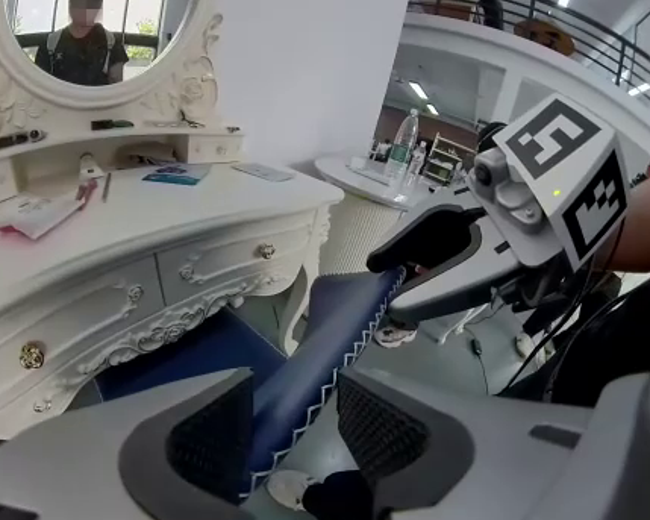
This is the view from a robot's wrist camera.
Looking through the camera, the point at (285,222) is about 448 mm away.
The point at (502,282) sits 130 mm from the camera.
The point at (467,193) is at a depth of 183 mm.
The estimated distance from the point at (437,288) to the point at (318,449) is 879 mm.
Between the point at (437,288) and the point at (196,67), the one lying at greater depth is the point at (196,67).
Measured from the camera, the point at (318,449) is 702 mm away.
